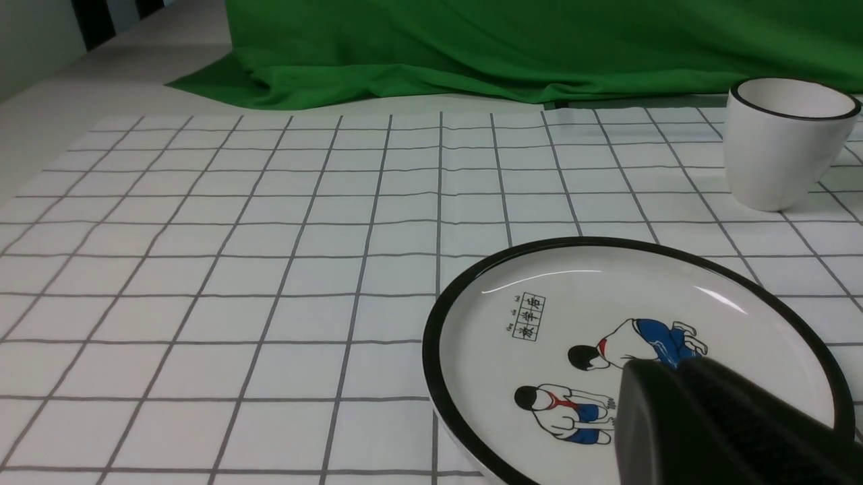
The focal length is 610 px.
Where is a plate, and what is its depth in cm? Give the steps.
Position in the image: (570, 305)
Edges: (429, 389), (801, 320)
Size in the image = √((801 − 429)² + (389 − 320)²) = 378 px
Actual size ≈ 18.6 cm
Depth = focal length × actual size ÷ size in the image = 610 × 18.6 ÷ 378 = 30.0 cm
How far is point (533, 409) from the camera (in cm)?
27.6
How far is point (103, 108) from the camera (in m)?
0.594
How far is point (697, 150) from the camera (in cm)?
49.8
